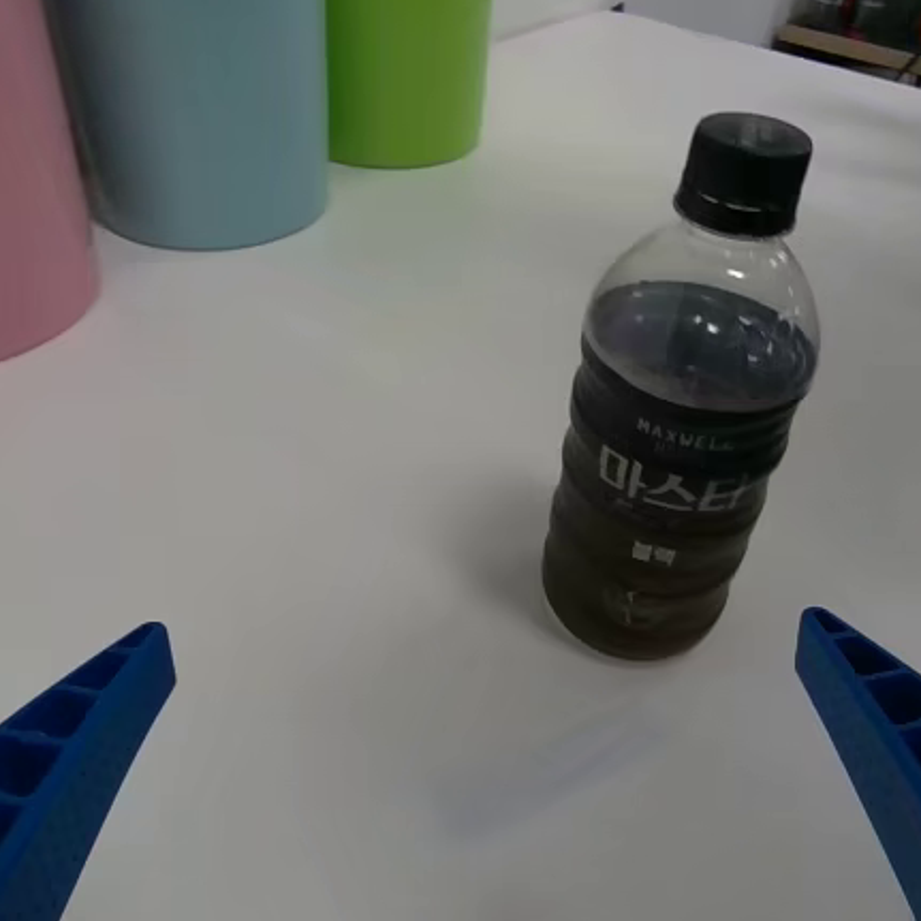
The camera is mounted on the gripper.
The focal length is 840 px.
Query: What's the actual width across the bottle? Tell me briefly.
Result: To fit around the bottle, the fingers should spread 2.5 inches.
